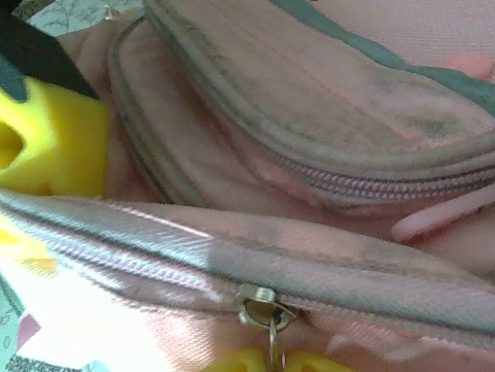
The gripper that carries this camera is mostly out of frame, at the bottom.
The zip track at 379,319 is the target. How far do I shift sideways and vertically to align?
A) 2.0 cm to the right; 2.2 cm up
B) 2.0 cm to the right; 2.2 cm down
A)
